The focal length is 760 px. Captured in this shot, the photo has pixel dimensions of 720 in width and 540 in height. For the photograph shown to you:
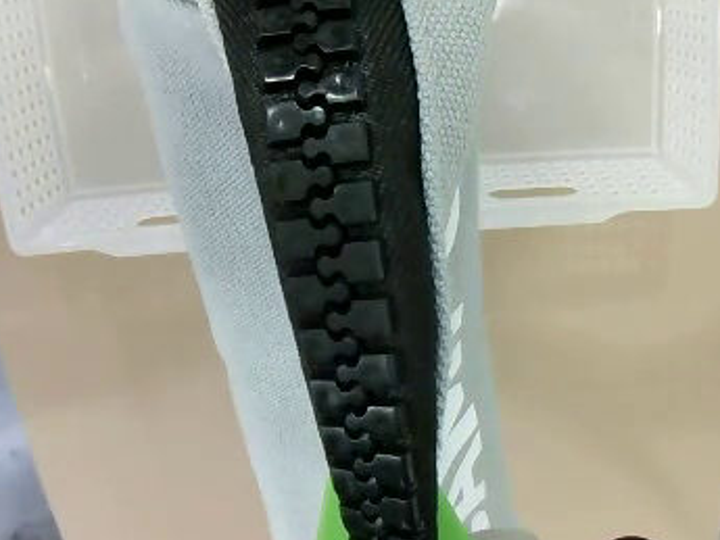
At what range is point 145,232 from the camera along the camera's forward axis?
0.437 meters

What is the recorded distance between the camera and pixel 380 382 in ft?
0.342

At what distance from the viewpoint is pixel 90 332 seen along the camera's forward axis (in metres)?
0.521

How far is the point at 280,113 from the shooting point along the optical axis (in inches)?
3.73

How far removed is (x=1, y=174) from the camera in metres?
0.447

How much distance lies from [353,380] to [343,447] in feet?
0.038

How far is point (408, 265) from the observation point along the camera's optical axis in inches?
3.98

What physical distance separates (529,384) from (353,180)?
0.472 meters

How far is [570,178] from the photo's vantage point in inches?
17.55

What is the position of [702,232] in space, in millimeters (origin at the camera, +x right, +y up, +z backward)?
(242, 28, -499)

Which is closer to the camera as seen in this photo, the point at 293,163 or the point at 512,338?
the point at 293,163

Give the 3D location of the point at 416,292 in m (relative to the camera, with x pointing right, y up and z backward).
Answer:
(0.008, -0.003, -0.103)

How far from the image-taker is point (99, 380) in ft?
1.760

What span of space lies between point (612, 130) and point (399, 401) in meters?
0.407

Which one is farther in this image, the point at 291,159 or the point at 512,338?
the point at 512,338

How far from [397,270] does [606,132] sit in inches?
15.99

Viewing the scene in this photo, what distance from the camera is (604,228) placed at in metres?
0.497

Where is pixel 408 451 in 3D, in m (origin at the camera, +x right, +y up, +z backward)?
(0.007, -0.026, -0.108)

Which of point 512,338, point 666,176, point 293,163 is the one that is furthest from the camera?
point 512,338

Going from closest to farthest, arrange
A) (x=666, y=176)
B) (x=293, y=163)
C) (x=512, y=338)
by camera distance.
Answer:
(x=293, y=163) < (x=666, y=176) < (x=512, y=338)

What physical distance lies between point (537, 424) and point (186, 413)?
264 mm

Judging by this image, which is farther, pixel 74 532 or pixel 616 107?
pixel 74 532

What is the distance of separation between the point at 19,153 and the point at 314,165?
0.440 m
